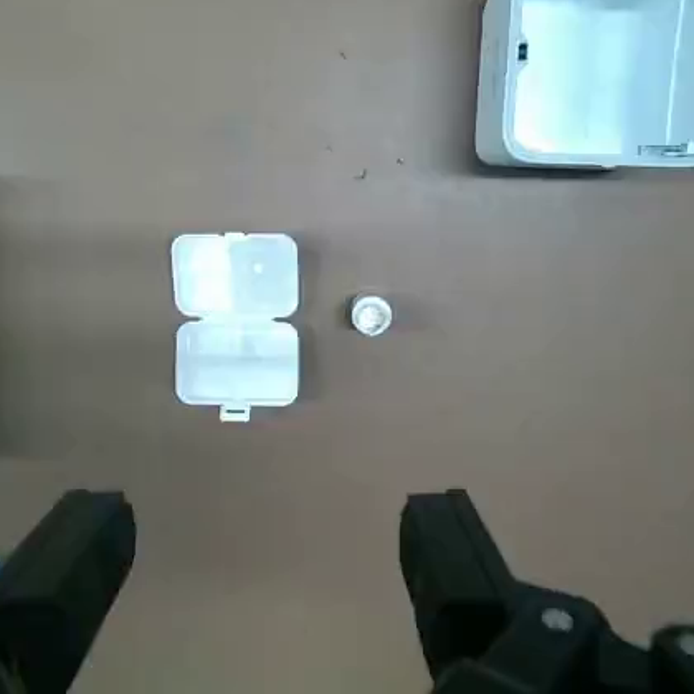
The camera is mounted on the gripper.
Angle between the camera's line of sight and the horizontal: 76°
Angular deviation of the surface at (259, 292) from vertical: 81°
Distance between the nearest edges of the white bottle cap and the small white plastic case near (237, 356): 1.9 in
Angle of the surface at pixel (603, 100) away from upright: 88°
